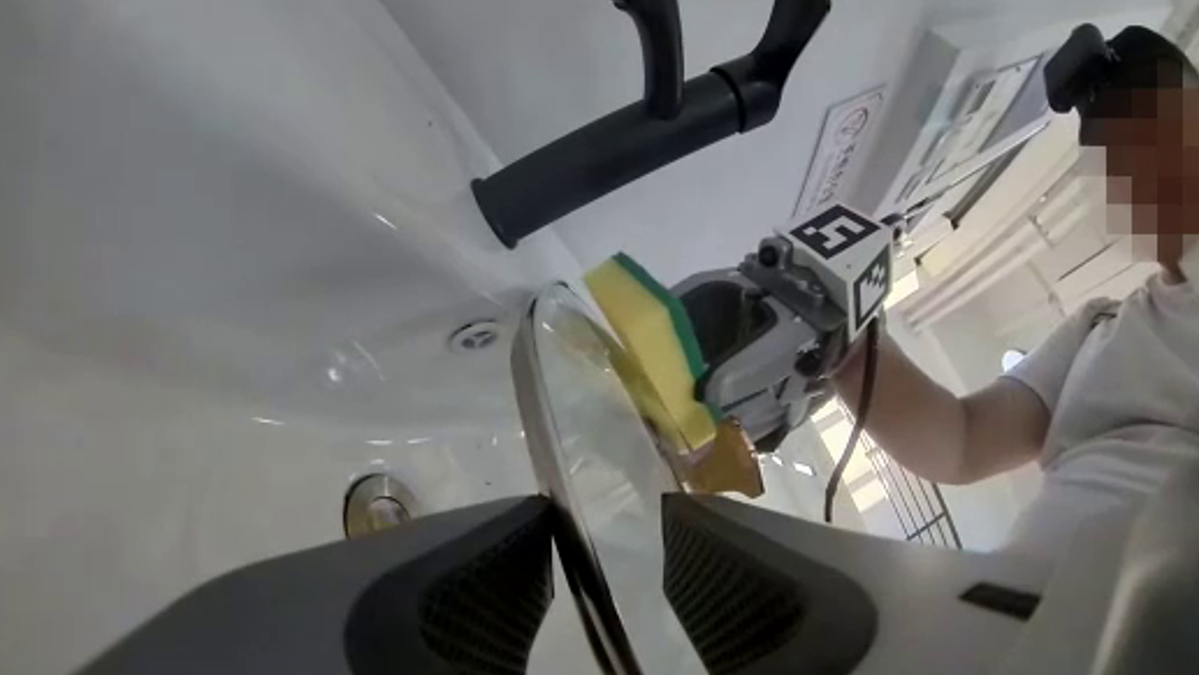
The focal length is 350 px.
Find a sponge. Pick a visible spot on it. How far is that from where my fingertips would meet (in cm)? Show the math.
Where the fingertips would meet: at (626, 482), depth ≈ 11.0 cm
Sponge: at (645, 316), depth ≈ 17.5 cm
Ahead = object depth - fingertip depth = 17.5 - 11.0 = 6.5 cm
Right of the fingertips ≈ 1.4 cm
Down from the fingertips ≈ -5.6 cm
Total distance = √(ahead² + right² + down²) = √(6.5² + 1.4² + (-5.6)²) = 8.7 cm
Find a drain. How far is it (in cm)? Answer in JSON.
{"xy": [471, 337], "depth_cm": 17.5}
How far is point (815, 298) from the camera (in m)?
0.23
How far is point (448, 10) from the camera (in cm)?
14.2
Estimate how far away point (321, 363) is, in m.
0.13
